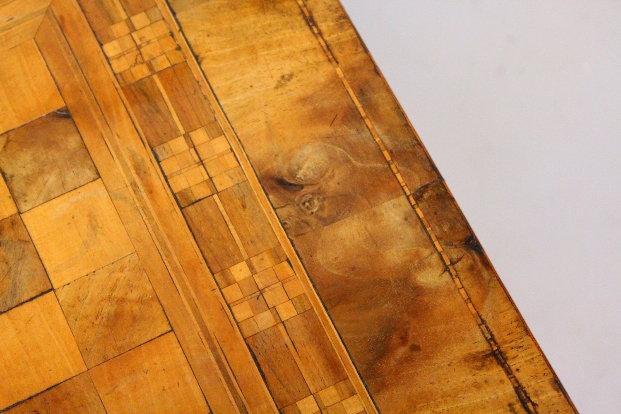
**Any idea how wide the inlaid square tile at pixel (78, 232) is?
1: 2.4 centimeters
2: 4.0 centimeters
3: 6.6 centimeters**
2

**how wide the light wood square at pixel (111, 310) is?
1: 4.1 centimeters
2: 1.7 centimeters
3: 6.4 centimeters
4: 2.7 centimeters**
1

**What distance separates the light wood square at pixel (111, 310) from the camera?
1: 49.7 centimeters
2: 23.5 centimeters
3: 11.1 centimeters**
2

